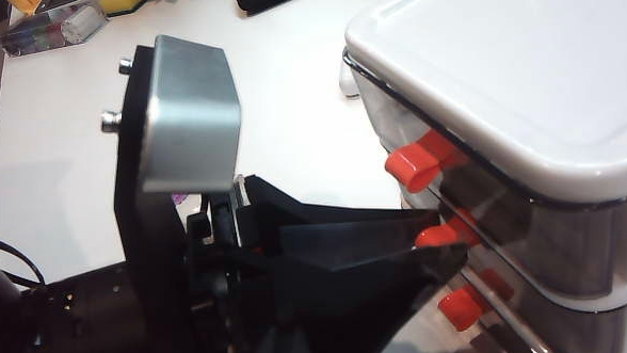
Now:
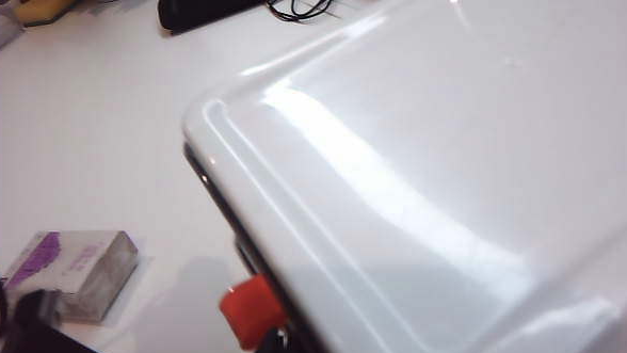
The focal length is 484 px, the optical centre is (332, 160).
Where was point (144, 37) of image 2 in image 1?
[223, 19]
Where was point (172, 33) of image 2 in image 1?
[248, 14]
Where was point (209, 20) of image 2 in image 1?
[282, 0]
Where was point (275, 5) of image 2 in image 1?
out of view
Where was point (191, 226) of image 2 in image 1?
[295, 171]
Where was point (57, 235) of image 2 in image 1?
hidden
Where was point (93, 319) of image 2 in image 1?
hidden
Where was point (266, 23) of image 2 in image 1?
out of view
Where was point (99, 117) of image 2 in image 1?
hidden
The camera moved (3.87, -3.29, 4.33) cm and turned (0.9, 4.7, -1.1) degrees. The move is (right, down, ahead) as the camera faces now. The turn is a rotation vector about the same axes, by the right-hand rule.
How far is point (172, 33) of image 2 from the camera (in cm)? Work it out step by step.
Same point in image 1: (248, 14)
Lens distortion: small
Corrected for the turn = (248, 14) rotated by (-0.9, -4.7, 1.1) degrees = (210, 18)
Shift in x = 210 − 172 = 38 px
Pixels from centre = 210 − 332 = -122 px
Depth = (focal length × move right − pixels from centre × move ahead) ÷ shift = (484 × 3.87 − (-122) × 4.33) ÷ 38 = (1873.08 − (-528.26)) ÷ 38 = 2401.34 ÷ 38 = 63.2 cm
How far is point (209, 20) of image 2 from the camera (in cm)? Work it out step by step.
Same point in image 1: (282, 0)
Lens distortion: small
Corrected for the turn = (282, 0) rotated by (-0.9, -4.7, 1.1) degrees = (245, 5)
Shift in x = 245 − 209 = 36 px
Pixels from centre = 245 − 332 = -87 px
Depth = (focal length × move right − pixels from centre × move ahead) ÷ shift = (484 × 3.87 − (-87) × 4.33) ÷ 36 = (1873.08 − (-376.71)) ÷ 36 = 2249.79 ÷ 36 = 62.5 cm
